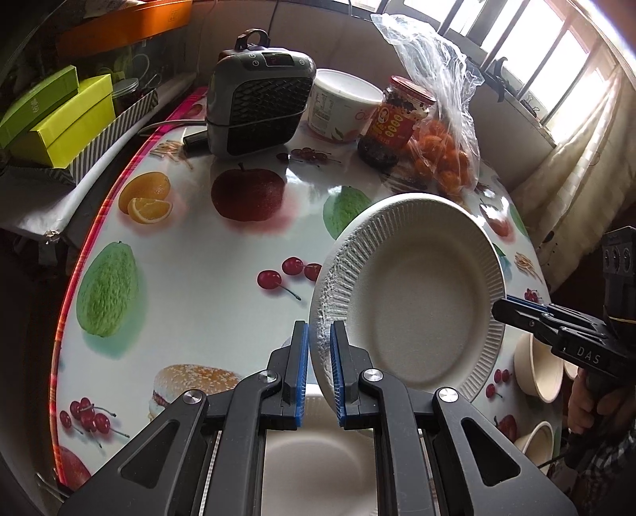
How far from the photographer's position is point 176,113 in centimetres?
29.0

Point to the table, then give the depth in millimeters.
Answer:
[207,285], 189 millimeters

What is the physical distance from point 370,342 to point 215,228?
0.169m

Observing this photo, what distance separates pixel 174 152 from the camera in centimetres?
24.4

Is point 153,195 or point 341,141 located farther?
point 341,141

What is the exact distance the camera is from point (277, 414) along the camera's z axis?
65 mm

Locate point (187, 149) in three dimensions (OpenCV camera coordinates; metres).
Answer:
(-0.158, -0.145, 0.245)

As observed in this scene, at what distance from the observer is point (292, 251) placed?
22.6cm

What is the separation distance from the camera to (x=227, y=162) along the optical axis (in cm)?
25.7

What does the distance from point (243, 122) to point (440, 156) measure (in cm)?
28.6

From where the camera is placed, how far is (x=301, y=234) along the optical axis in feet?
0.775

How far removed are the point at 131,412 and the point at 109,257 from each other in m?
0.140

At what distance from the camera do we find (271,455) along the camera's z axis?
0.140m

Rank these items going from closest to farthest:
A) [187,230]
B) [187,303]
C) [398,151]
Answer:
1. [187,303]
2. [187,230]
3. [398,151]

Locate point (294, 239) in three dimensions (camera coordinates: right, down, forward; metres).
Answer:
(-0.021, -0.026, 0.232)

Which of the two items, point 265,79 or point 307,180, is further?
point 307,180

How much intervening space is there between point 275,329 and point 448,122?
0.378 m

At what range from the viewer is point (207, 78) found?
400 millimetres
